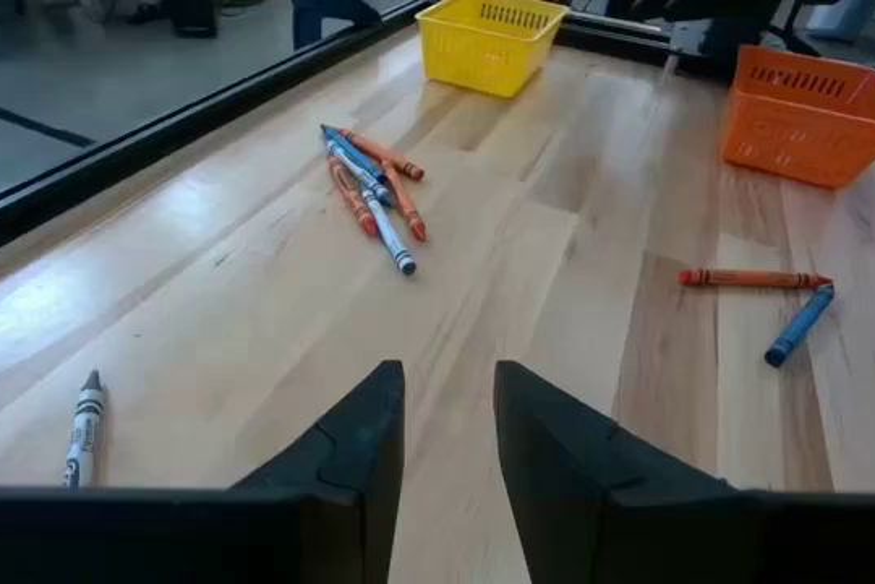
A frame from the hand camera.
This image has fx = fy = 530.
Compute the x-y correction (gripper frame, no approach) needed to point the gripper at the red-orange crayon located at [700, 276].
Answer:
right 15.8 cm and down 3.6 cm
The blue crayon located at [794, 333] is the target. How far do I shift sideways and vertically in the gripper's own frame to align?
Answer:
right 18.7 cm and down 5.3 cm
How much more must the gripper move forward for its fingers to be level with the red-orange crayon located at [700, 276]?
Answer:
roughly 18.9 cm
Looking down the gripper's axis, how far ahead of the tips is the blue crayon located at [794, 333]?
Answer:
roughly 14.7 cm
